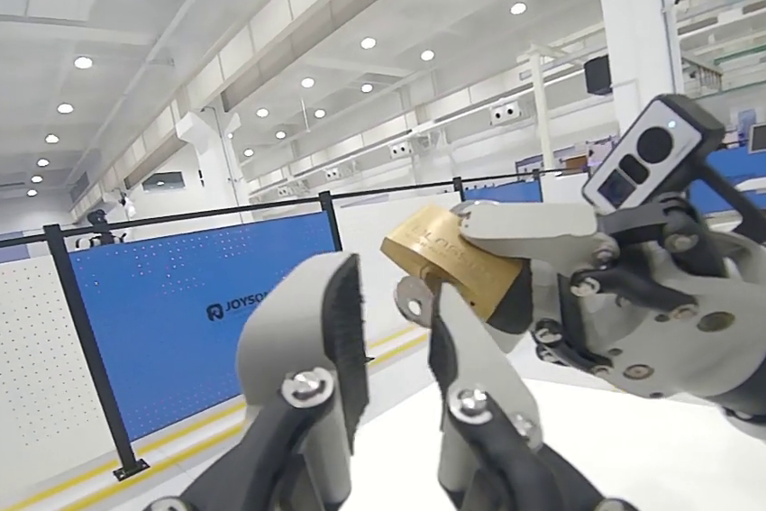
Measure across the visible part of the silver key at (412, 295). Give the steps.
Real size ≈ 1.7 cm
Endpoints: (410, 321), (415, 277)
Size in the image = √((415 − 410)² + (321 − 277)²) = 44 px
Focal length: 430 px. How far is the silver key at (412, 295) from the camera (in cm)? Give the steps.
Distance from the camera = focal length × real size ÷ size in the image = 430 × 1.7 ÷ 44 = 16.6 cm
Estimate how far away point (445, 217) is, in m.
0.163
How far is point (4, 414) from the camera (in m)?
1.636
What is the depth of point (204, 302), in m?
2.203
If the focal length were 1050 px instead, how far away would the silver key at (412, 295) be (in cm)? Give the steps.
Distance from the camera = focal length × real size ÷ size in the image = 1050 × 1.7 ÷ 44 = 40.6 cm
